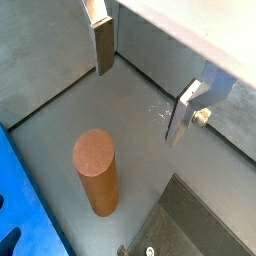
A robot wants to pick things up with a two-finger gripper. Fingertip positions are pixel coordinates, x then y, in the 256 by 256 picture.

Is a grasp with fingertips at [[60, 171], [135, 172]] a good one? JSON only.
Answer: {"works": true}

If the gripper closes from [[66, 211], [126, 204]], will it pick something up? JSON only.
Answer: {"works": false, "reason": "slips"}

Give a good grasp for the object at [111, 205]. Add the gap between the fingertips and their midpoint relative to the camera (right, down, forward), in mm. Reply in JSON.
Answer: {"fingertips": [[70, 182], [124, 158]], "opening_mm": 62, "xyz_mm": [-30, 34, 174]}

